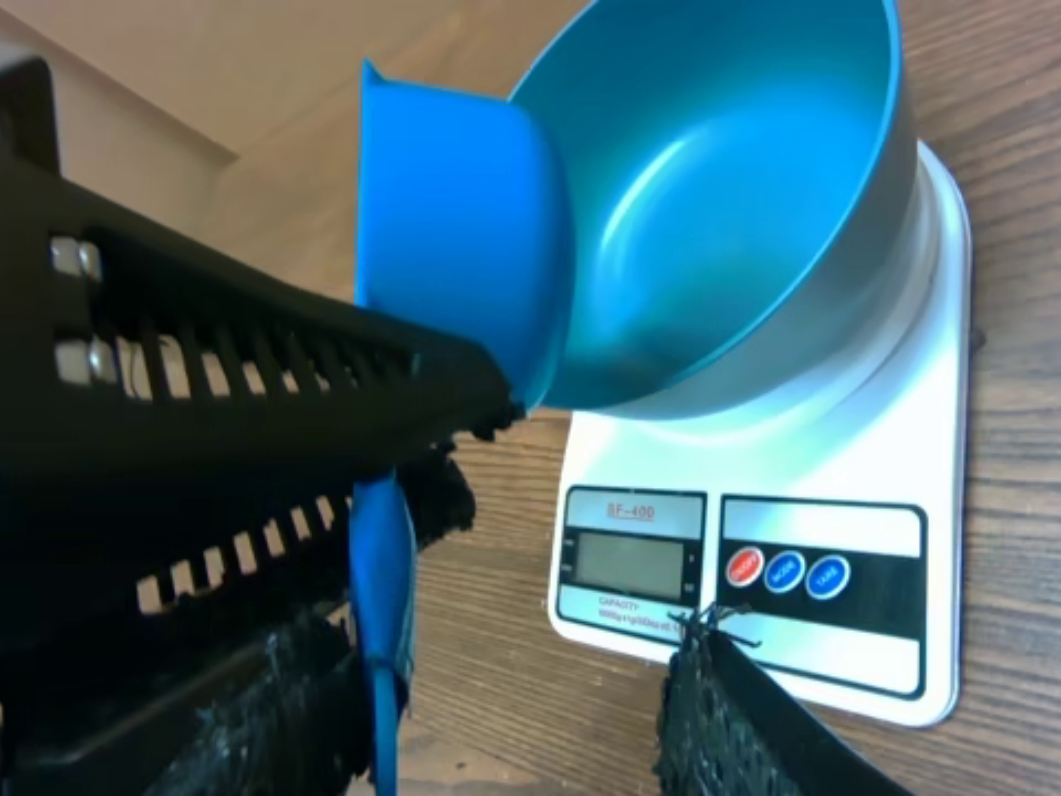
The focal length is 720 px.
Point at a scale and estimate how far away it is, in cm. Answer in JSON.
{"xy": [774, 507], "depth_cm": 24.3}
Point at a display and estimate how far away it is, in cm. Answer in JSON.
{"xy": [626, 562], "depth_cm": 28.0}
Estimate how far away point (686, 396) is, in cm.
19.8
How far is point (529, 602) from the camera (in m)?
0.330
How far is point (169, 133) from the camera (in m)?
0.885
